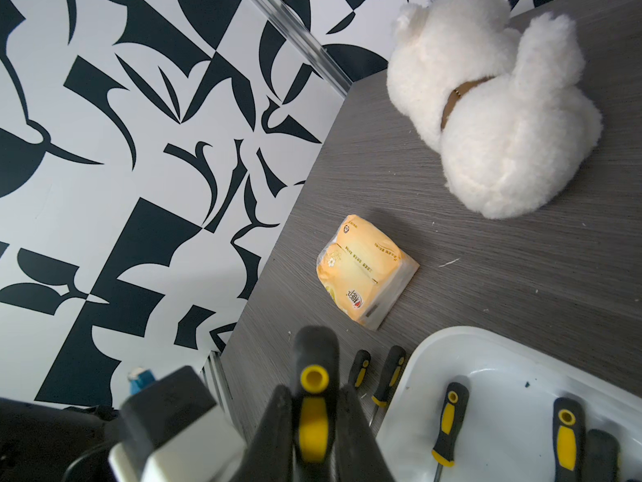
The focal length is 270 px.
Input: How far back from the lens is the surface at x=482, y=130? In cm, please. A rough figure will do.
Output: 22 cm
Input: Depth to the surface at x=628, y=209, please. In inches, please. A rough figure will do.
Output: 8 in
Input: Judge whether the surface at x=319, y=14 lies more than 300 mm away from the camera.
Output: Yes
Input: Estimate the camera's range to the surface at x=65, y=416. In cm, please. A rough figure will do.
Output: 16 cm
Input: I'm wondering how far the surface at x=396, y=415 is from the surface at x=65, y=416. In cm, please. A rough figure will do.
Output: 22 cm
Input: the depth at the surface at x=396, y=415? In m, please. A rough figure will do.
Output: 0.22 m
